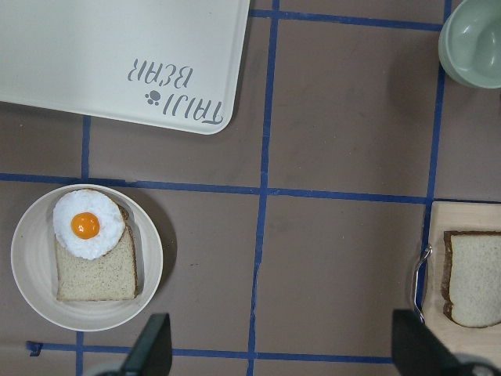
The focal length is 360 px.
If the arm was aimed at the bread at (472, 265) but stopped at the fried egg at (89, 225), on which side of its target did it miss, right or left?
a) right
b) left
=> b
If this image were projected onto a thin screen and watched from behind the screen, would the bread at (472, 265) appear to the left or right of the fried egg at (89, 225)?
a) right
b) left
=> b
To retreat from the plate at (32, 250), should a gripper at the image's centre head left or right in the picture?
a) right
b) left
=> a
